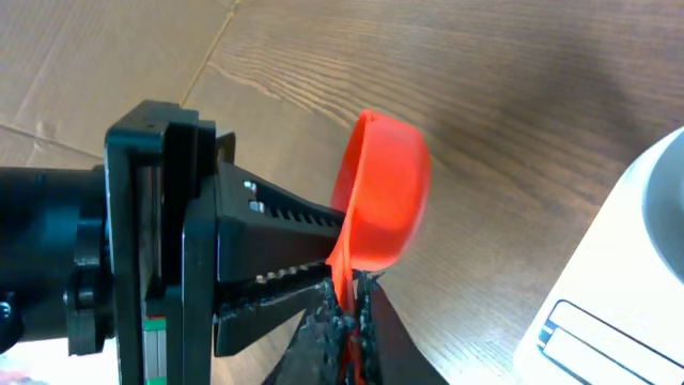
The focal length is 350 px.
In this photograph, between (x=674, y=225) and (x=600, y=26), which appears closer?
(x=674, y=225)

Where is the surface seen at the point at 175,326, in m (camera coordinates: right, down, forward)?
(-0.050, 0.042, 0.106)

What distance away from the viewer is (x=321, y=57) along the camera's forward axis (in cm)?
49.0

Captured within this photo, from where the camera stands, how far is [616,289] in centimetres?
21.2

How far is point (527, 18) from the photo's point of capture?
1.062ft

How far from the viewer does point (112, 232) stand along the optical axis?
9.1cm

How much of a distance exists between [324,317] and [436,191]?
264 millimetres

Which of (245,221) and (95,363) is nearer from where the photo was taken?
(245,221)

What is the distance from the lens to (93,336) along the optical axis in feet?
0.345

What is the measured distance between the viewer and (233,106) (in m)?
0.590

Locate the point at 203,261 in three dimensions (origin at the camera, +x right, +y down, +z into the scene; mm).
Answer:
(-39, 20, 100)

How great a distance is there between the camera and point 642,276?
0.678ft

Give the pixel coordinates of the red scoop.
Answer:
(382,193)

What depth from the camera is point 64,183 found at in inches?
4.16

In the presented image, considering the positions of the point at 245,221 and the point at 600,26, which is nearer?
the point at 245,221

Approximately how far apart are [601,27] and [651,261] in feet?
0.642

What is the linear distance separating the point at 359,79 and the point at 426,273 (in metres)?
0.250

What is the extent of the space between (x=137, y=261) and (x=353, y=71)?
0.394 metres
